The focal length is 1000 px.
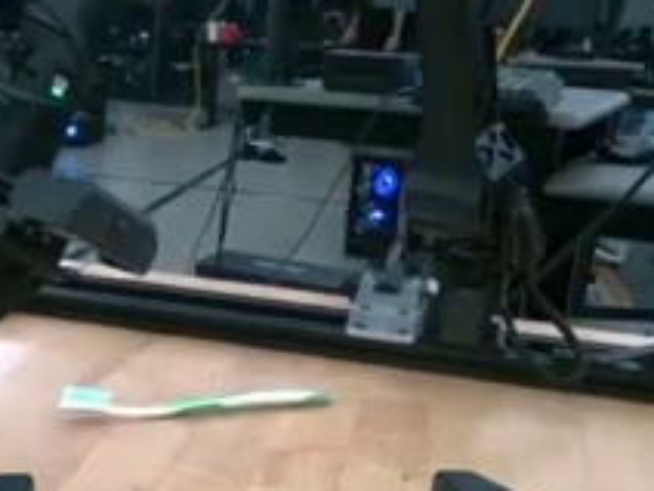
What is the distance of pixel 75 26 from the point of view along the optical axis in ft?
1.312

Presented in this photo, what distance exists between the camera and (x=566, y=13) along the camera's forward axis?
316.1 centimetres

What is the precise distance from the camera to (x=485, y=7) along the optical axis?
676mm

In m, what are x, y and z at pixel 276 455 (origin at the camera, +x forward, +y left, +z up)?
(0.575, 0.030, -0.121)

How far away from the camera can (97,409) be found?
0.604m

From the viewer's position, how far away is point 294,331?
0.763m

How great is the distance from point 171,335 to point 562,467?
30.4cm

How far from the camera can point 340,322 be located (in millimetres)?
808

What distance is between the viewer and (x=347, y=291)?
0.917 meters

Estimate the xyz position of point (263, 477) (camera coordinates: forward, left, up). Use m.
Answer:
(0.545, 0.035, -0.127)

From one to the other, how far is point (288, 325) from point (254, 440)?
0.186 metres

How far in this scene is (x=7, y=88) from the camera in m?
0.377

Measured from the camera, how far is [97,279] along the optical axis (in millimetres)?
833

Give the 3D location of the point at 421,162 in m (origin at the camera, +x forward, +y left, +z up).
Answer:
(0.729, -0.062, 0.057)
